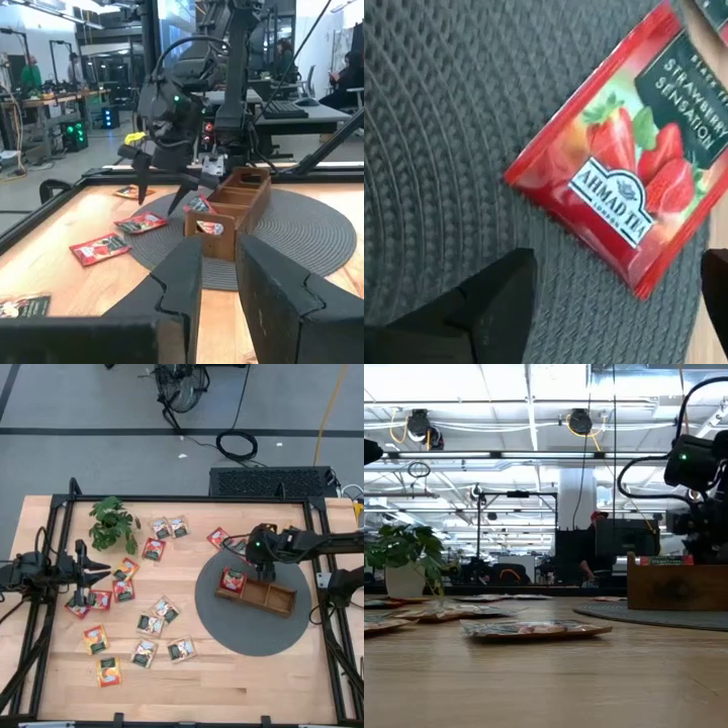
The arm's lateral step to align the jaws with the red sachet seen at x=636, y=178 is 6 millimetres right.
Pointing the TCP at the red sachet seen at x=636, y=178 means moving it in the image up.
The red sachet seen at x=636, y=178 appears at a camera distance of 111 millimetres.
